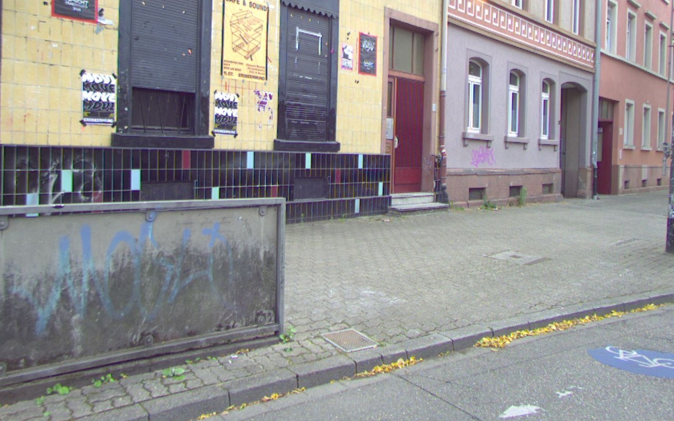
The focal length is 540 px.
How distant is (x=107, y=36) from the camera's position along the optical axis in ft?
20.5

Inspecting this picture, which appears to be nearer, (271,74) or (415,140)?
(271,74)

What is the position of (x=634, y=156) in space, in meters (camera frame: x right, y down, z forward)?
(11.85, -2.13, 22.97)

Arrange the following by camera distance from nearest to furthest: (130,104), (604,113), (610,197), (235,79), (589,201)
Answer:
(130,104), (235,79), (589,201), (610,197), (604,113)

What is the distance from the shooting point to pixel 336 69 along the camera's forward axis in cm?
939

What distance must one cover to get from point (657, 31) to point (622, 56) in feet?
17.1

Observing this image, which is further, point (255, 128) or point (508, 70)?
point (508, 70)

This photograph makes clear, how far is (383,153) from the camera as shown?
10.4 metres

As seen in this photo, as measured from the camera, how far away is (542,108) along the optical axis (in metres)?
16.1

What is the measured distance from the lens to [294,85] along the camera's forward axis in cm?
876

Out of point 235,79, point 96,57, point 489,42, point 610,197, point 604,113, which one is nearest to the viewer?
point 96,57

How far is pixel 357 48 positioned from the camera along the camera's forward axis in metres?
9.77

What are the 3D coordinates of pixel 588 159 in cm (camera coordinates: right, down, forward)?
(850, -174, 1935)

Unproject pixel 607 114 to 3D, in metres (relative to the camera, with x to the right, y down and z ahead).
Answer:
(10.48, -3.65, 22.03)

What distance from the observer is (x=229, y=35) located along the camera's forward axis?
763 centimetres

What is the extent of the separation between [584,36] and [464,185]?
8.65 metres

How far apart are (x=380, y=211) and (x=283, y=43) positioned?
3.65 meters

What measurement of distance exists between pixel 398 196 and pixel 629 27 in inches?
632

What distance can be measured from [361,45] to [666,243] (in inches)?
236

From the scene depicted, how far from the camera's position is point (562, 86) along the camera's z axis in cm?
1713

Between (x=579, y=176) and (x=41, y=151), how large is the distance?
59.3ft

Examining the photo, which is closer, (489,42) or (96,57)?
(96,57)

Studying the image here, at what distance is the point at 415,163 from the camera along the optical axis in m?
11.8
